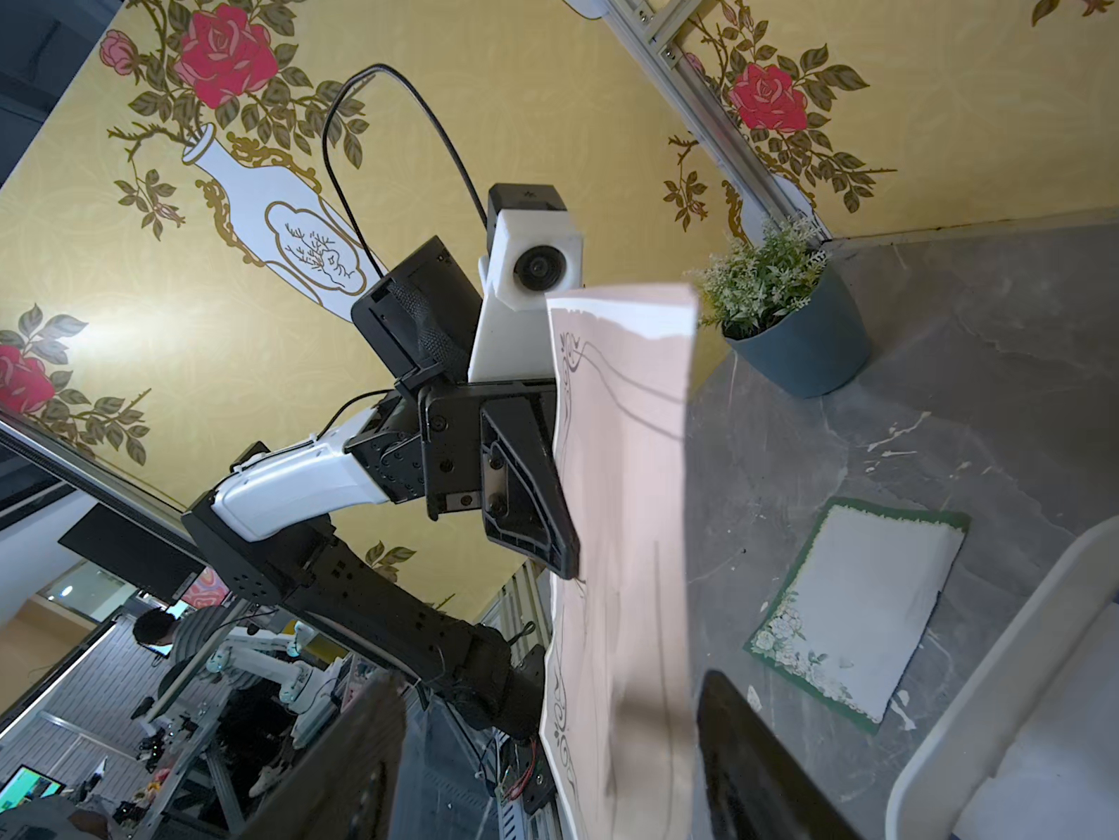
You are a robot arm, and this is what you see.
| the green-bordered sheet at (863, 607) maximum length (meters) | 0.17 |
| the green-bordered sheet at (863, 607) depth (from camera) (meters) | 0.39 |
